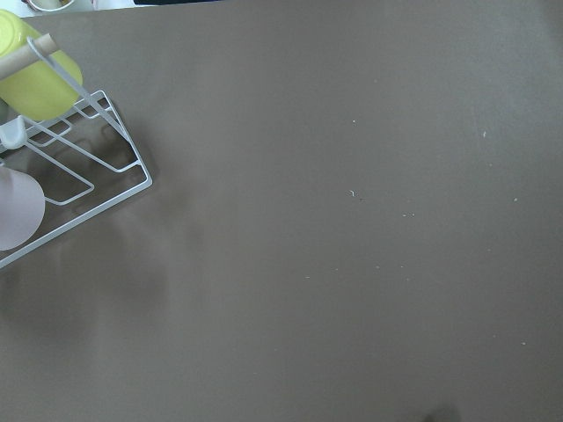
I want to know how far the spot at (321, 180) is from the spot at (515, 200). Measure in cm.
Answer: 21.1
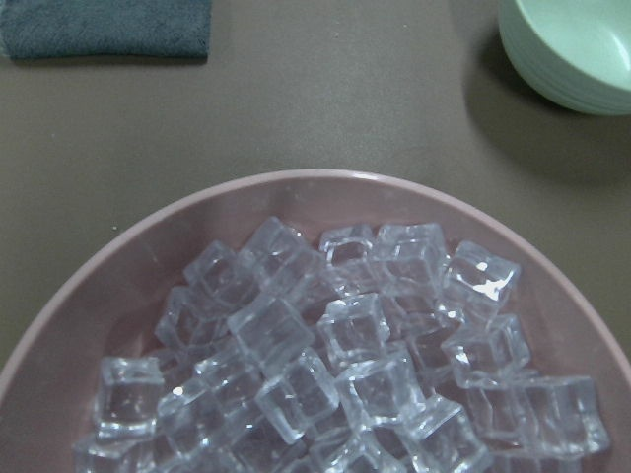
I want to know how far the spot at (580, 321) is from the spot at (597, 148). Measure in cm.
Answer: 17.9
